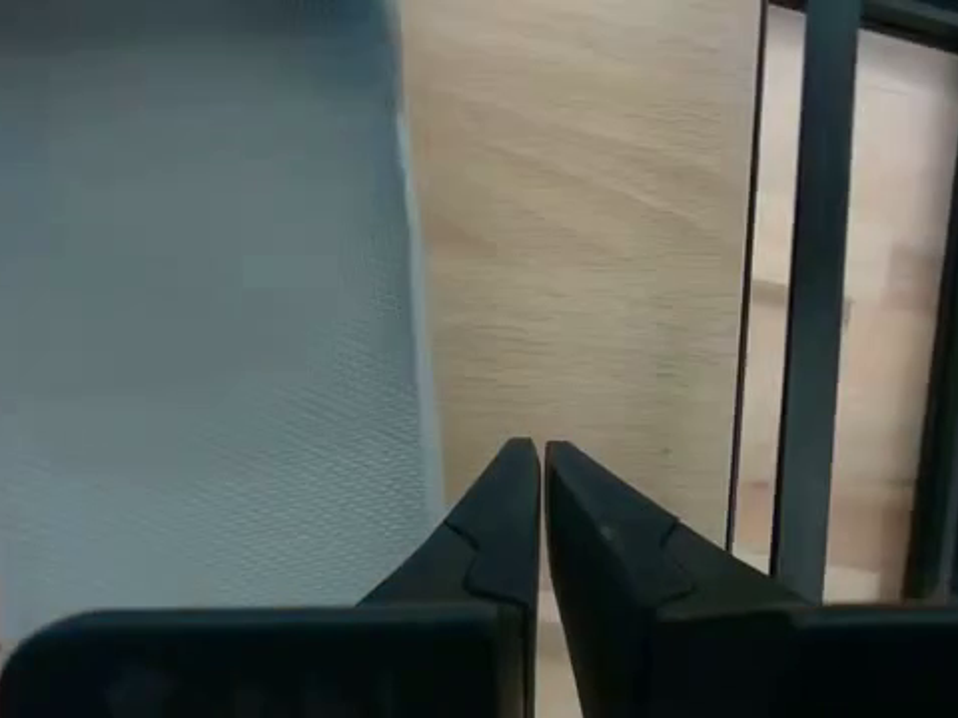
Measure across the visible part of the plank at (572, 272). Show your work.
True span ≈ 7.7 cm
Edges: (428, 272), (743, 272)
Apparent span = 743 - 428 = 315 px
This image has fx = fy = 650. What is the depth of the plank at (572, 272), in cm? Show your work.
Depth = focal length · true span / apparent span = 650 · 7.7 / 315 = 15.9 cm
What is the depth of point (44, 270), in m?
0.16
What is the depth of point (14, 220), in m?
0.16
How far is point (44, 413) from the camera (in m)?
0.17
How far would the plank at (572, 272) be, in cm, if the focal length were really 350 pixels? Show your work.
Depth = focal length · true span / apparent span = 350 · 7.7 / 315 = 8.6 cm
